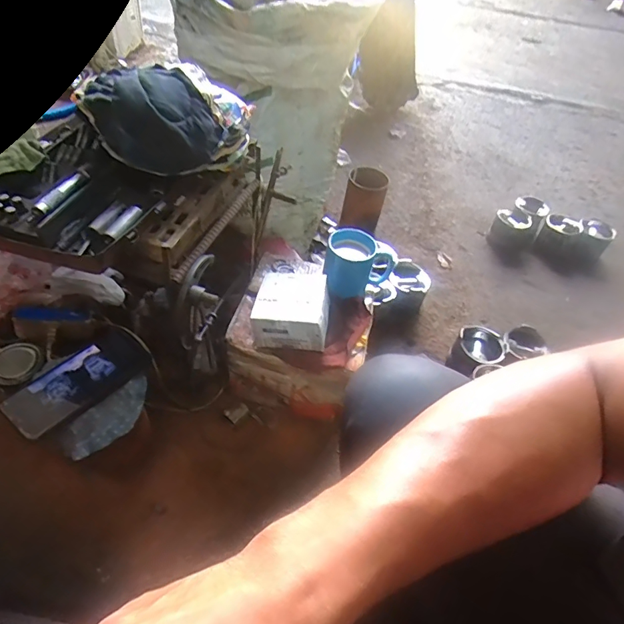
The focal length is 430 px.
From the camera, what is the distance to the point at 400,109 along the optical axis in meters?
1.698

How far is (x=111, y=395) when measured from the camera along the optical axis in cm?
54.5

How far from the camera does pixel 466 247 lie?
46.40 inches

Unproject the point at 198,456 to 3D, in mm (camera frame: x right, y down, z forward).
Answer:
(-187, 239, 710)

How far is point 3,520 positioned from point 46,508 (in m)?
0.053

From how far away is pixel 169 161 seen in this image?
544 mm

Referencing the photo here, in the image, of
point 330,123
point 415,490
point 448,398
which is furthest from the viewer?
point 330,123

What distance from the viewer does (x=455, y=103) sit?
6.049ft

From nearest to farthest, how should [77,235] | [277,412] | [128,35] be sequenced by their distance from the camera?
[77,235]
[277,412]
[128,35]

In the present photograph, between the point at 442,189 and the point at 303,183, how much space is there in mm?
548

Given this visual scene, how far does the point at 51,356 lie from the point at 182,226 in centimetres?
27.4

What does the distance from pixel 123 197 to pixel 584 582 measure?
59.9cm

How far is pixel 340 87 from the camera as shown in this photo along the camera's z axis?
0.955 meters

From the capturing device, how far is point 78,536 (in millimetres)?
611

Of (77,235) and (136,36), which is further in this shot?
(136,36)

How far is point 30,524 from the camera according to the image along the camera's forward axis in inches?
23.95

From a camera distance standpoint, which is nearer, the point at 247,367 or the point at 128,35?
the point at 247,367

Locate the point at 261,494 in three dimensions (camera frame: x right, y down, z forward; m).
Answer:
(-0.084, 0.303, 0.713)

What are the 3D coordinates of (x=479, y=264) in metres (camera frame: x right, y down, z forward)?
(0.438, -0.124, 1.133)

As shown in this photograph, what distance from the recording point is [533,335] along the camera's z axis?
87.2cm

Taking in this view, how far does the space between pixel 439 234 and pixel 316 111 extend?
48.6 centimetres

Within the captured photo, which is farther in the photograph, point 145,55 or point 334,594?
point 145,55

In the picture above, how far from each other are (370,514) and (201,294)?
1.303ft
